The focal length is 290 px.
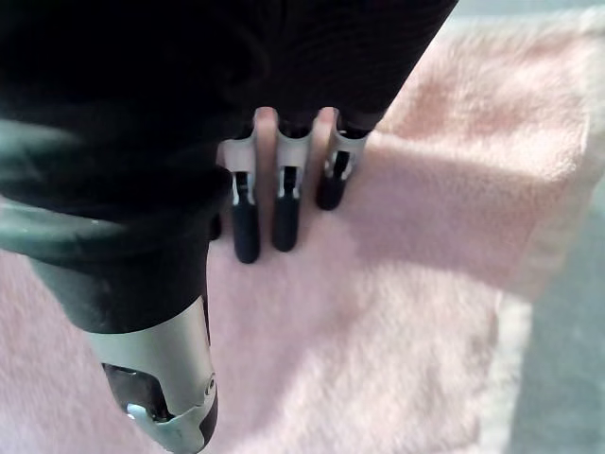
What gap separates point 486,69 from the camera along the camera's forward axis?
14.7cm

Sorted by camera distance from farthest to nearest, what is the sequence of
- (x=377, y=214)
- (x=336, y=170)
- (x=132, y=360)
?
(x=377, y=214) > (x=336, y=170) > (x=132, y=360)

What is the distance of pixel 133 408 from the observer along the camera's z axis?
7.1 cm

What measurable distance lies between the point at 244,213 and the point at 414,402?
15.0cm

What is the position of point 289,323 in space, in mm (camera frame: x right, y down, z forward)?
(-3, 50, 164)

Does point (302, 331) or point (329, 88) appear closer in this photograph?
point (329, 88)

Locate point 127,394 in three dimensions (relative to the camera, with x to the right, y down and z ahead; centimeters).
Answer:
(-4.0, 3.8, 6.9)

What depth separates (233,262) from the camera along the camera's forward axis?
158 mm

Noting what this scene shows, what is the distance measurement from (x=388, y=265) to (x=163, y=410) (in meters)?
0.133

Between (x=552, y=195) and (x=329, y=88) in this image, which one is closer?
(x=329, y=88)

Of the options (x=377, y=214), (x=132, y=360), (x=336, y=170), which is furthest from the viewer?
(x=377, y=214)

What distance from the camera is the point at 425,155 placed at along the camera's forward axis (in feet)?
0.509

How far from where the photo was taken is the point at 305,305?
0.164 meters

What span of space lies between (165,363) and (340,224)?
11.6cm

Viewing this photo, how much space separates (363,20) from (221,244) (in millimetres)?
126

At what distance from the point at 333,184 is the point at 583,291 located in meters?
0.169

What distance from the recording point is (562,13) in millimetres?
143

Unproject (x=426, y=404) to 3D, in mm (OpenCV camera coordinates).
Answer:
(80, 100, 171)

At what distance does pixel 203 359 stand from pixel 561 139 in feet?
0.676

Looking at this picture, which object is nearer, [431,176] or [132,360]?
[132,360]

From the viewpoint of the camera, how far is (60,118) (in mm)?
39

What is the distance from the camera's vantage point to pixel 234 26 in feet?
0.136

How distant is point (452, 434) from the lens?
0.177 meters
